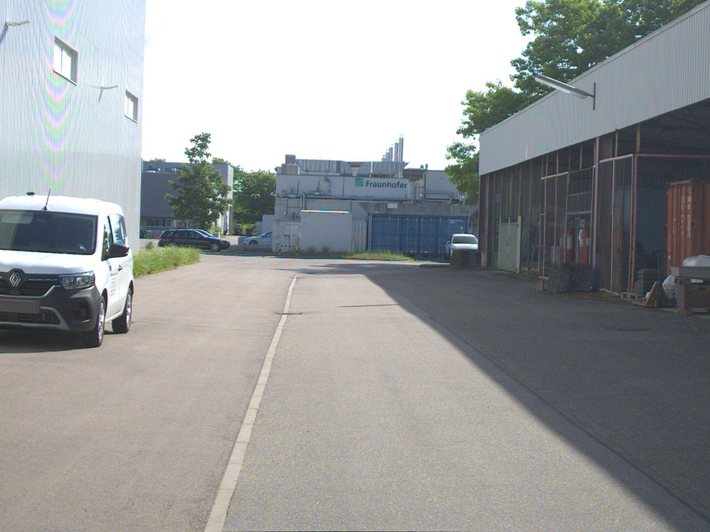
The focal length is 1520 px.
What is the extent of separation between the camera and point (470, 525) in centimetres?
795

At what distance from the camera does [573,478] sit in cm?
933

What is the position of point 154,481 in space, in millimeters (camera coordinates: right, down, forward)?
(-1223, 1304, 9252)

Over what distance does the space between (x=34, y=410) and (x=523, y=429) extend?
12.8 feet

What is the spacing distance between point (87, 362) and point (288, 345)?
4605 millimetres

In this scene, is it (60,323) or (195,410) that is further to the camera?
(60,323)

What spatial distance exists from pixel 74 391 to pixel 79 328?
12.2ft

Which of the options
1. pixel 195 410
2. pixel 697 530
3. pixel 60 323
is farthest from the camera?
pixel 60 323

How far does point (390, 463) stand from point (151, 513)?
237cm

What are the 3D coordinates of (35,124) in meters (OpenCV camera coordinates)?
(-7.97, -3.52, 37.84)

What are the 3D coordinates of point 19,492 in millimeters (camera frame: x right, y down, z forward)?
(-1919, 1289, 8678)

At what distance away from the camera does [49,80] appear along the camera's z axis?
39.3m

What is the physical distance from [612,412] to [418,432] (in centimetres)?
210

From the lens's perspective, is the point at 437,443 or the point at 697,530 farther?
the point at 437,443

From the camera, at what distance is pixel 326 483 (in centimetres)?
943

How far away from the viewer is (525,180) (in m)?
56.4

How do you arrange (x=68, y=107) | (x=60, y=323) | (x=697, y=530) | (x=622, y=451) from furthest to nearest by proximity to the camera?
1. (x=68, y=107)
2. (x=60, y=323)
3. (x=622, y=451)
4. (x=697, y=530)

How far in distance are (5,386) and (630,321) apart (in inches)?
561

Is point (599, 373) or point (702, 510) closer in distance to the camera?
point (702, 510)

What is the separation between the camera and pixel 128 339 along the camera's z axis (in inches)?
783

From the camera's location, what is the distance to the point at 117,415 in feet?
40.3

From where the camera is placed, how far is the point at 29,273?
680 inches

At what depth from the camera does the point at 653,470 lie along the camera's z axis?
975cm
